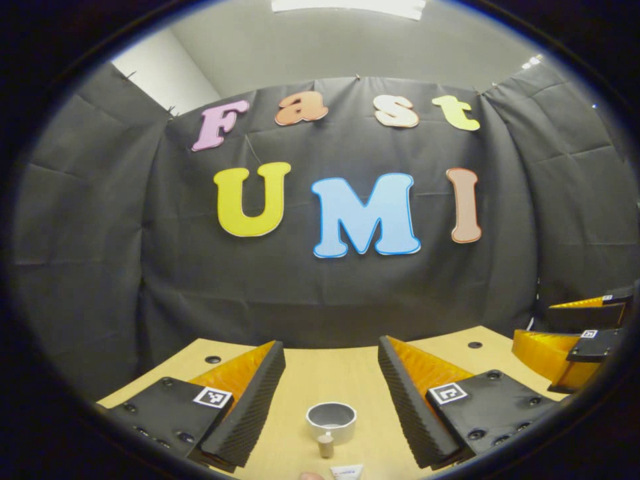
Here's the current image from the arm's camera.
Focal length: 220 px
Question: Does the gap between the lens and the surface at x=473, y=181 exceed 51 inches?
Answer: Nope.

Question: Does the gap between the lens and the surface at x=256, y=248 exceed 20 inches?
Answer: Yep.

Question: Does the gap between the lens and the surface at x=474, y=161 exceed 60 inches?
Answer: Nope.

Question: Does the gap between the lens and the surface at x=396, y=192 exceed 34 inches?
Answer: Nope.

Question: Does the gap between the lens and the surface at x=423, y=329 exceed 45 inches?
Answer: Nope.

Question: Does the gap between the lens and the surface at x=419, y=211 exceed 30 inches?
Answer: Nope.

